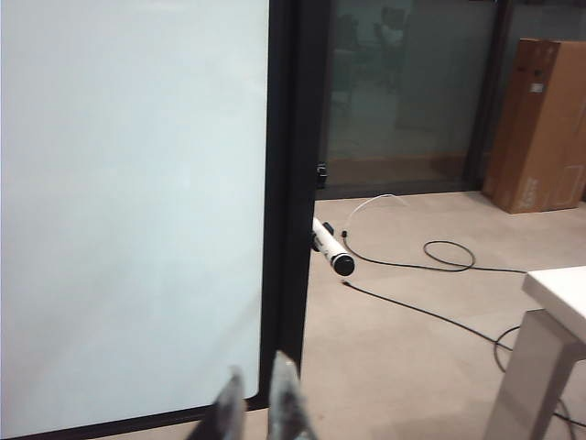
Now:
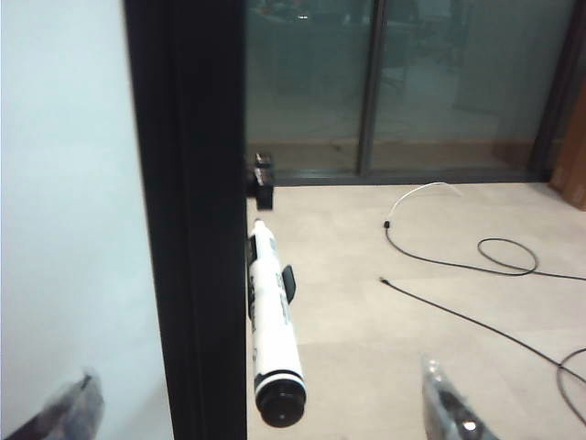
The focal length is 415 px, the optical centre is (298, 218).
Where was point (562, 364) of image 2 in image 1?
[498, 341]
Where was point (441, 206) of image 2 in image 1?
[390, 215]
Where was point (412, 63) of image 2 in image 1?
[357, 89]
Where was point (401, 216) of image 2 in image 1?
[356, 226]
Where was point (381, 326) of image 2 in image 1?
[345, 321]
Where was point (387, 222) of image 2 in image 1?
[344, 231]
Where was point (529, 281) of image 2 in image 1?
[468, 276]
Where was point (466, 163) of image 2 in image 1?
[409, 176]
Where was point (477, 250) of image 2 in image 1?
[423, 252]
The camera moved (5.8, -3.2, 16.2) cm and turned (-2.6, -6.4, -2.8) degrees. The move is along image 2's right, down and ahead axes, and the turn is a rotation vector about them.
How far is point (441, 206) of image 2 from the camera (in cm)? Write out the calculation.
In image 1: (390, 215)
Lens distortion: small
Corrected for the turn = (390, 215) rotated by (2.6, 6.4, 2.8) degrees = (441, 202)
Shift in y = 202 - 206 = -4 px, too small to triangulate
Depth by eye ~ 223.7 cm
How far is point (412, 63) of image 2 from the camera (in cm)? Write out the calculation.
In image 1: (357, 89)
Lens distortion: small
Corrected for the turn = (357, 89) rotated by (2.6, 6.4, 2.8) degrees = (414, 69)
Shift in y = 69 - 63 = 6 px, too small to triangulate
Depth by eye ~ 208.1 cm
